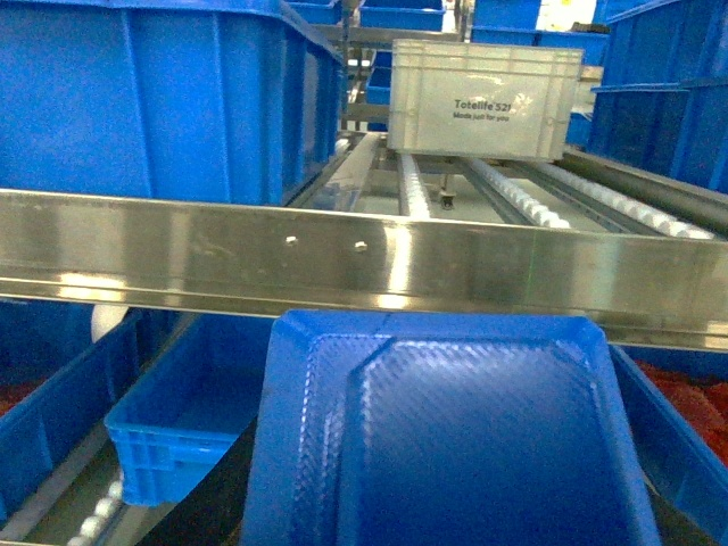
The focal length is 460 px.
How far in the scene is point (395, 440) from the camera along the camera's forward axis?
0.068 metres

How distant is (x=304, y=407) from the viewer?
72mm

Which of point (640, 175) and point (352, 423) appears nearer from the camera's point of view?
point (352, 423)

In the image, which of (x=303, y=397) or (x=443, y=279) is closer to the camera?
(x=303, y=397)

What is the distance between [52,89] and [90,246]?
0.122 m

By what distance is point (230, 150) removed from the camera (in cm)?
36.0

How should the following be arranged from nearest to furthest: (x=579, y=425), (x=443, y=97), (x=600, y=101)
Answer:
1. (x=579, y=425)
2. (x=443, y=97)
3. (x=600, y=101)

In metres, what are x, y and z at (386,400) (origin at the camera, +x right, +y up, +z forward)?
(0.002, -0.018, 0.072)

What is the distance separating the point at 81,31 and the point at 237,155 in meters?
0.133

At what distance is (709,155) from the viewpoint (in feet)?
2.269

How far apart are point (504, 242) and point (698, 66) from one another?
64.1 centimetres

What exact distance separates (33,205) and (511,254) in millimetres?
387

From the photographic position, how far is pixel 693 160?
2.386 ft

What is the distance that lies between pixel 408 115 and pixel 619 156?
49.3 centimetres

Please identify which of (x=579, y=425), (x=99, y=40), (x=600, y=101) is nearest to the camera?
(x=579, y=425)

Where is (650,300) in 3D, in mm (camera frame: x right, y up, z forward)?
(237, -13, 392)

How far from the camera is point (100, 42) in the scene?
12.96 inches

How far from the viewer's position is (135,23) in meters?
0.323

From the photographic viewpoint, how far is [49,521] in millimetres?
698

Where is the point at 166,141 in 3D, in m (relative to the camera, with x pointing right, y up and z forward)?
(-0.162, 0.113, 0.358)

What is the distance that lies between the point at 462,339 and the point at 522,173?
1.027m

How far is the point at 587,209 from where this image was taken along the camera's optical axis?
0.731m
